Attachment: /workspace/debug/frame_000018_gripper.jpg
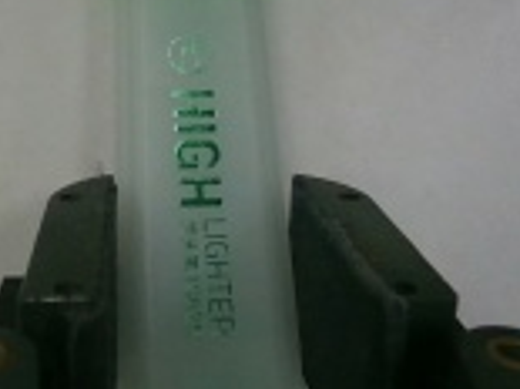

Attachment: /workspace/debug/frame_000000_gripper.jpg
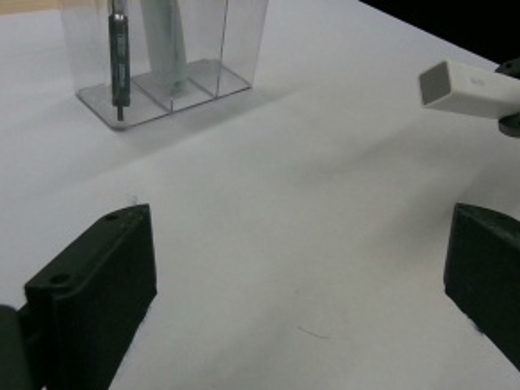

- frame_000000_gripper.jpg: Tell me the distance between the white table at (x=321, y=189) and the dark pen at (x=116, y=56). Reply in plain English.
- 14.4 centimeters or so.
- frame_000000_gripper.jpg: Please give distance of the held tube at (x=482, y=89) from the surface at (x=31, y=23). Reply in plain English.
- approx 36.3 centimeters
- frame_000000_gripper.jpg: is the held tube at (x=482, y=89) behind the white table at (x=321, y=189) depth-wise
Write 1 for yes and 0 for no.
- 0
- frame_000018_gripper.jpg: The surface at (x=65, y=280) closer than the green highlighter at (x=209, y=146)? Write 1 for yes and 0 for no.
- 1
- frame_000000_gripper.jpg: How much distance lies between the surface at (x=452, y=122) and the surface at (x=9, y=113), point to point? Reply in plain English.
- Just about 34.9 centimeters.
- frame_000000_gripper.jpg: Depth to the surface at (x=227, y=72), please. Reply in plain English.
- It's about 29.1 centimeters away.
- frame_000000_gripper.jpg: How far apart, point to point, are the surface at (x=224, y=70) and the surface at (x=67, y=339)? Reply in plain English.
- It comes to 25.4 centimeters.
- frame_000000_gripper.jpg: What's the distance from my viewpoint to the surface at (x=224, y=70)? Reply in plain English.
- The depth is 28.9 centimeters.
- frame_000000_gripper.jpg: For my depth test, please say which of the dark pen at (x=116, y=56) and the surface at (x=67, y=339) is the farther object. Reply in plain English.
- Farther: the dark pen at (x=116, y=56)
